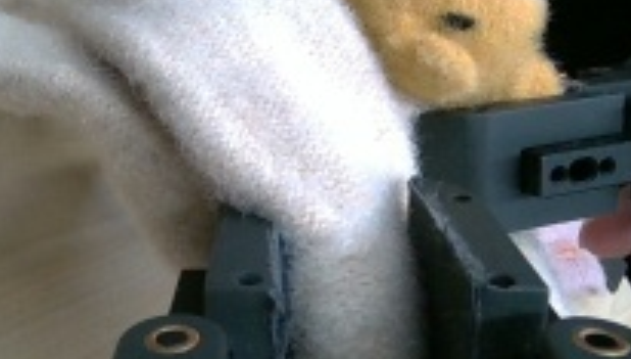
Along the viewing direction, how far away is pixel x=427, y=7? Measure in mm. 124
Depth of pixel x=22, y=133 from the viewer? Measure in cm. 20.0
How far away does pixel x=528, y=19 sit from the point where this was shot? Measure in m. 0.128
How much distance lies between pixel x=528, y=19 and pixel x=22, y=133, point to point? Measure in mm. 149
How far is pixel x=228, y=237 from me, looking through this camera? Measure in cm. 8.5
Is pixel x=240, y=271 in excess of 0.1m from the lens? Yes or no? No.
